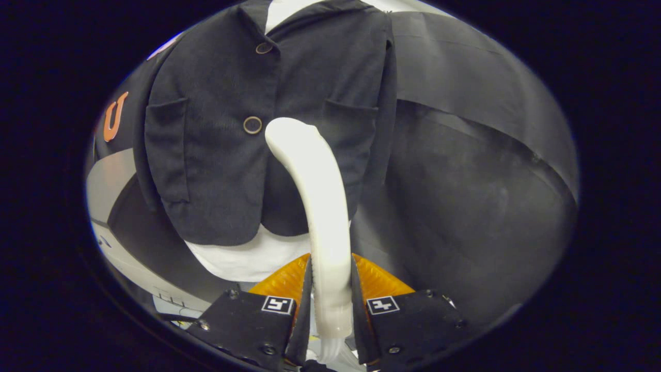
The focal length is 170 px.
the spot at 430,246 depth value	391 mm
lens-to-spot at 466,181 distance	293 mm
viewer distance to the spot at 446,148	316 mm
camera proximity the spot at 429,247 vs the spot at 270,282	the spot at 270,282
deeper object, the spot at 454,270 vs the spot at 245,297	the spot at 454,270
